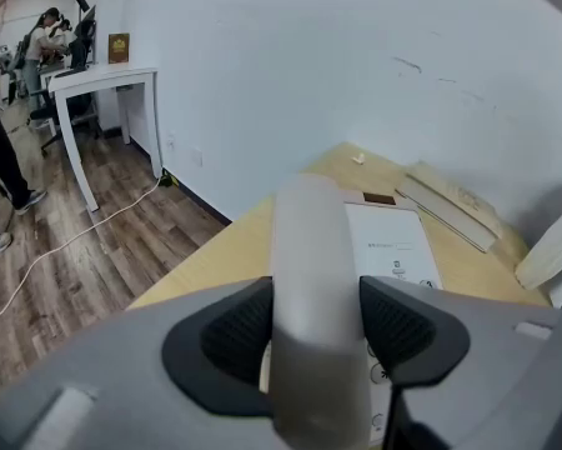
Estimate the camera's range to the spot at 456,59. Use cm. The spot at 456,59 sits about 20.0 cm away.
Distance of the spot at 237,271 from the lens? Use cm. Approximately 19.8 cm.
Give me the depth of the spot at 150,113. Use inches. Close to 40.2 in.
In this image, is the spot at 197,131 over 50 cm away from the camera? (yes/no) yes
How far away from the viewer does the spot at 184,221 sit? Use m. That's 1.169 m.
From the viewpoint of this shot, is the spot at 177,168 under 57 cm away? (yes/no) no
